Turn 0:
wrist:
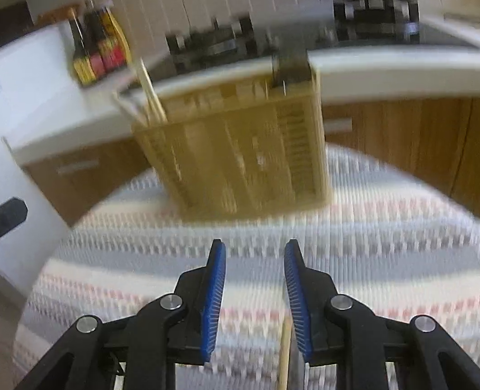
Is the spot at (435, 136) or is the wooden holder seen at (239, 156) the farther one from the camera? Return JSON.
{"estimate": "spot at (435, 136)"}

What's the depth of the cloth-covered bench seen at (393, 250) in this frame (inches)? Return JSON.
{"estimate_in": 9.2}

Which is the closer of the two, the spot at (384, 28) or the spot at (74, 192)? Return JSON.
{"estimate": "spot at (384, 28)"}

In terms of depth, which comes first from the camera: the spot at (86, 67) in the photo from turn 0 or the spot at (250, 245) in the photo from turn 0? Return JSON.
{"estimate": "spot at (250, 245) in the photo from turn 0"}

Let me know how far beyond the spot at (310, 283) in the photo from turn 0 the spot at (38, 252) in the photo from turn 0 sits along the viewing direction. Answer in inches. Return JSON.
{"estimate_in": 20.2}

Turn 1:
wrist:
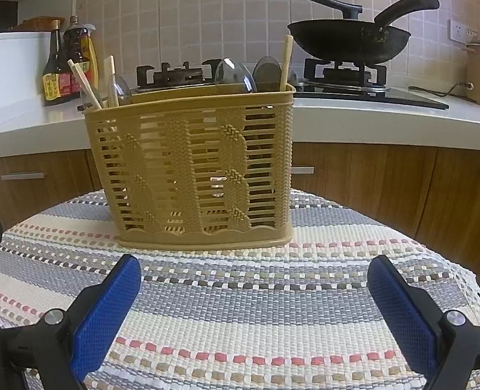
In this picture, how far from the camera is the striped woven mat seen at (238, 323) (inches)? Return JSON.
{"estimate_in": 7.5}

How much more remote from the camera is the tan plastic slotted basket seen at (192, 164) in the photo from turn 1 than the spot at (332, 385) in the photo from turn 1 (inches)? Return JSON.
{"estimate_in": 3.4}

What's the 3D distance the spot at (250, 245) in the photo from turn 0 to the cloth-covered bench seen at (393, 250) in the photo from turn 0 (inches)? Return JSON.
{"estimate_in": 5.8}

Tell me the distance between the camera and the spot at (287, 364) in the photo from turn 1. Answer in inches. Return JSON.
{"estimate_in": 6.2}

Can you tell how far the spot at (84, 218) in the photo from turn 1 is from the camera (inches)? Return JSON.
{"estimate_in": 12.9}

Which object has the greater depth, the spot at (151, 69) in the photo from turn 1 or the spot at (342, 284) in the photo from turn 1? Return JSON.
{"estimate": "spot at (151, 69) in the photo from turn 1"}

